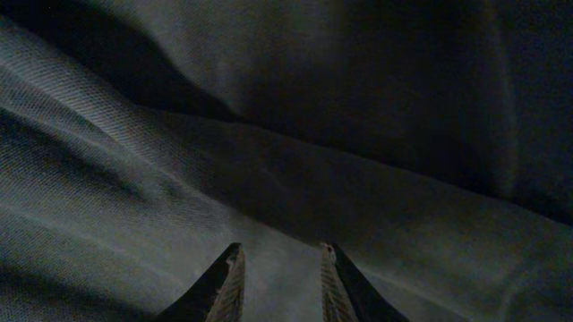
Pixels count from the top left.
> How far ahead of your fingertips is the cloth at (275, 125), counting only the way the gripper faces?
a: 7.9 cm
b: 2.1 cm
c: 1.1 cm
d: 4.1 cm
d: 4.1 cm
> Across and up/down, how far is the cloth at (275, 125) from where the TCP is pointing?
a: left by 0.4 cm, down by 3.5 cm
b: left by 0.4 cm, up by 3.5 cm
b: left by 0.4 cm, up by 3.5 cm
